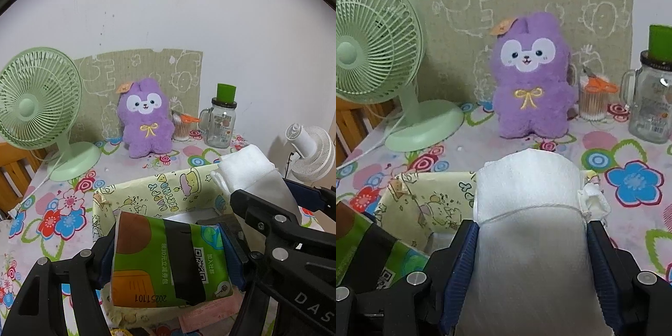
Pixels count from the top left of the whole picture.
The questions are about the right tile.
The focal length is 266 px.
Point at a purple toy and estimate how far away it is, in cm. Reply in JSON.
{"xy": [531, 76], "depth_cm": 40.3}
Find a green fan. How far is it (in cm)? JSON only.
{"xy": [365, 54], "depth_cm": 29.4}
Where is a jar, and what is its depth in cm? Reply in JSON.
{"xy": [655, 105], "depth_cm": 36.8}
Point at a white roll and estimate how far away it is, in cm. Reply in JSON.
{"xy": [528, 231], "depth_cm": 10.3}
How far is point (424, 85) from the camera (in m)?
0.570
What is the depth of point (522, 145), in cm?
43.5
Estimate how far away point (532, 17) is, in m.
0.429
